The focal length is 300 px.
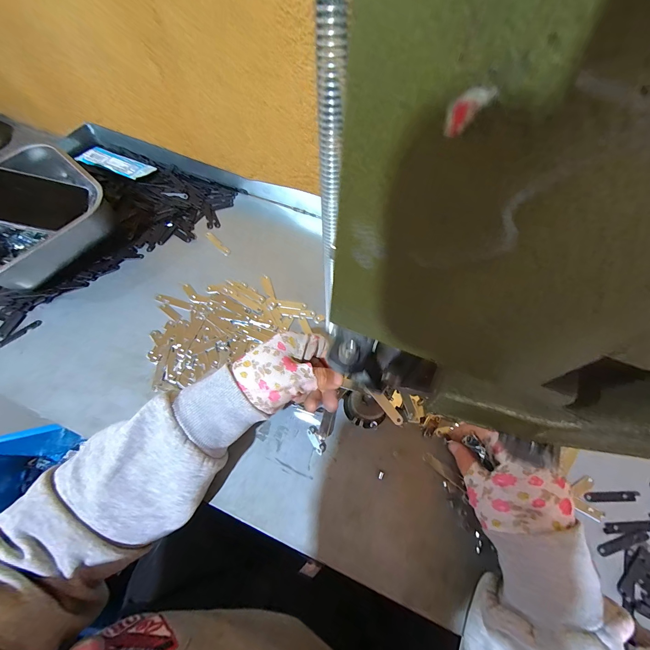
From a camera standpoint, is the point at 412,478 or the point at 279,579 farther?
the point at 279,579

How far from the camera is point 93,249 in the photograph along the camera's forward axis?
0.41m

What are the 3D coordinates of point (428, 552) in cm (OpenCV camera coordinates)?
(9.4, 20.7, 27.6)

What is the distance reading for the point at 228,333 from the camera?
0.38 m

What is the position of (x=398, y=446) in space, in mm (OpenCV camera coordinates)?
(77, 129, 320)

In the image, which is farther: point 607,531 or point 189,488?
point 607,531

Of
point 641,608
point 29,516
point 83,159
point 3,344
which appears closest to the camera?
point 29,516

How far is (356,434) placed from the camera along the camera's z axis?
329 millimetres

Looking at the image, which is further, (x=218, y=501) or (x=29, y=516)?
(x=218, y=501)

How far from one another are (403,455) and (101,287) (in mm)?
435

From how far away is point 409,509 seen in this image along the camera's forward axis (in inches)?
11.48

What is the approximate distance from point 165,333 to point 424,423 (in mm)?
322

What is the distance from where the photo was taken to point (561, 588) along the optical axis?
207 millimetres

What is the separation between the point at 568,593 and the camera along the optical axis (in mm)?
206

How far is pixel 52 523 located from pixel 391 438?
0.962ft

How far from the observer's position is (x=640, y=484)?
1.016ft

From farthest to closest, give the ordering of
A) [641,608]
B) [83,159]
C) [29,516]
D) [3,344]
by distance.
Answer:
[83,159], [3,344], [641,608], [29,516]

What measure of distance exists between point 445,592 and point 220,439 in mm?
237

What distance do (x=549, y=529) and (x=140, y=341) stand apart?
427 millimetres

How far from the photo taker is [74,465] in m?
0.25

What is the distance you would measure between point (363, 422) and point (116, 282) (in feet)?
1.23

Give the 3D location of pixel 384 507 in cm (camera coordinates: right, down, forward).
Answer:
(5.8, 17.7, 29.4)

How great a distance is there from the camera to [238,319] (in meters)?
0.38
